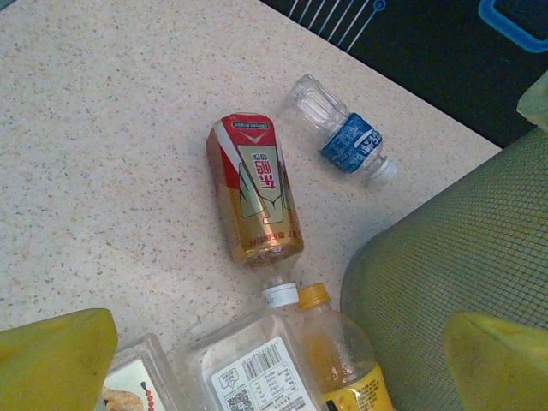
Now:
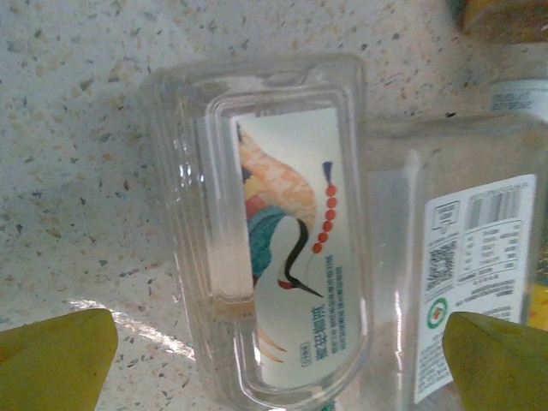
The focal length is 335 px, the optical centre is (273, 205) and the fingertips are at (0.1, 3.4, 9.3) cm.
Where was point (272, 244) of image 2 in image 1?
out of view
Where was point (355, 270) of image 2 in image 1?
out of view
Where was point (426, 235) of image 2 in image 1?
[219, 393]
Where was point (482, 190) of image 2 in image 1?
[248, 356]
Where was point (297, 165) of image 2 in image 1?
[128, 389]
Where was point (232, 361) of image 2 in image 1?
out of view
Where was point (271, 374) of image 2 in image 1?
out of view
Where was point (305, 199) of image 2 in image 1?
[135, 401]
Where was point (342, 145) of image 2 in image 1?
[148, 372]
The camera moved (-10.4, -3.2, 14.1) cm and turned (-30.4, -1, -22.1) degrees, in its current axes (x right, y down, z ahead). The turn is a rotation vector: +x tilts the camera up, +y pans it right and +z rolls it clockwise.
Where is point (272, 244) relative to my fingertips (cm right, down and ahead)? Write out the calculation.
In image 1: out of view, so can't triangulate
Estimated depth ~ 8.1 cm
Right of the camera = (x - centre x) * depth / focal length = (272 - 273) * 8.1 / 335 = 0.0 cm
Down from the camera = (y - centre y) * depth / focal length = (244 - 205) * 8.1 / 335 = 0.9 cm
From the fingertips = (right, down, depth) - fingertips = (0.0, 0.9, 8.1) - (0.1, 3.4, 9.3) = (-0.1, -2.5, -1.2) cm
Between the fingers? no
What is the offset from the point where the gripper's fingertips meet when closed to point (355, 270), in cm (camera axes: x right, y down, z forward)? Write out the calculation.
In image 1: out of view, so can't triangulate
Estimated depth ~ 9.5 cm
Right of the camera = (x - centre x) * depth / focal length = (355 - 273) * 9.5 / 335 = 2.3 cm
Down from the camera = (y - centre y) * depth / focal length = (270 - 205) * 9.5 / 335 = 1.8 cm
From the fingertips = (right, down, depth) - fingertips = (2.3, 1.8, 9.5) - (0.1, 3.4, 9.3) = (2.2, -1.6, 0.2) cm
Between the fingers? maybe
